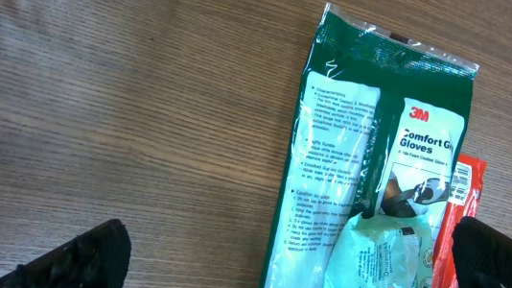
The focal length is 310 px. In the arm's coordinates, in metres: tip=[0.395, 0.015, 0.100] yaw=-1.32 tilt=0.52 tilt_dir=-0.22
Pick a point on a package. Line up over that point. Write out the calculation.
Package: at (385, 95)
Spot straight below the gripper: (247, 178)
Error right in the image ≈ 0.091 m
Error up in the image ≈ 0.056 m
Image right, in the arm's axes = (cos(yaw), sin(yaw)) = (cos(-1.32), sin(-1.32)) = (0.248, -0.969)
Image up, in the arm's axes = (-sin(yaw), cos(yaw)) = (0.969, 0.248)
Move = error right * image right + error up * image up = 0.091 * (0.248, -0.969) + 0.056 * (0.969, 0.248) = (0.077, -0.074) m
New position = tip + move = (0.395, 0.015) + (0.077, -0.074) = (0.472, -0.059) m
Distance to move = sqrt(0.077^2 + (-0.074)^2) = 0.107 m
Lined up already (within 0.02 m)? 0.107 >= 0.02, so no
